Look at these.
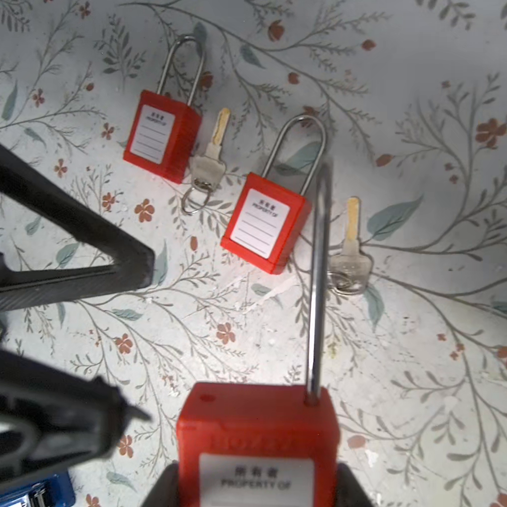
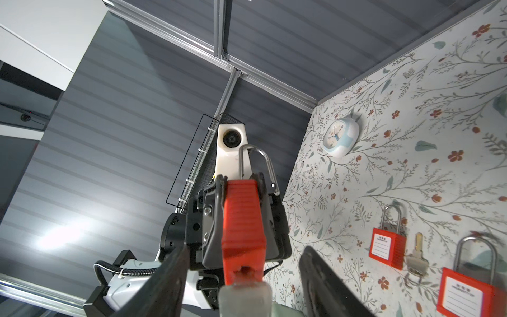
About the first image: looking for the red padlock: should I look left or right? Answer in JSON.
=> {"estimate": "left"}
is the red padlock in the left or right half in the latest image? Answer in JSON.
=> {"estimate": "right"}
